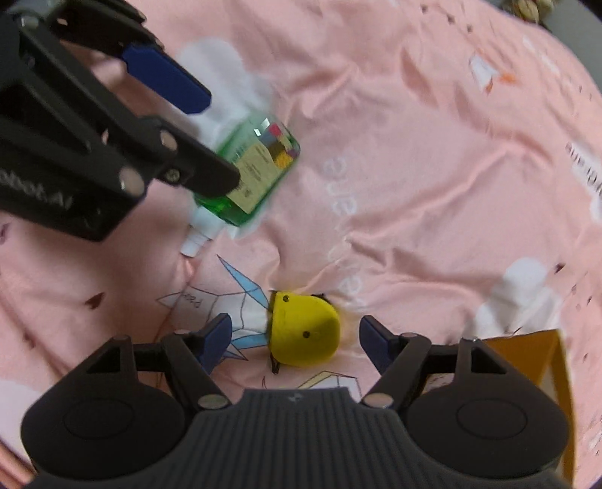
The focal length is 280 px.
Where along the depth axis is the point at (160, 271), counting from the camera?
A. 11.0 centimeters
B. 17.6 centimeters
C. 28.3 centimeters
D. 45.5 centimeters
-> B.
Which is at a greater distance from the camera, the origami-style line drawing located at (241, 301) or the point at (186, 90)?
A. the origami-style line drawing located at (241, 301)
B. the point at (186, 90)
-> A.
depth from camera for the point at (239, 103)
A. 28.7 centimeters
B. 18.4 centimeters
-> B.
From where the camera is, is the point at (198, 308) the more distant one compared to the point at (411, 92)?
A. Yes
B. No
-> B.
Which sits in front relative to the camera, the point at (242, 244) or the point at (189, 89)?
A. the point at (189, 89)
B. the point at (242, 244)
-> A.
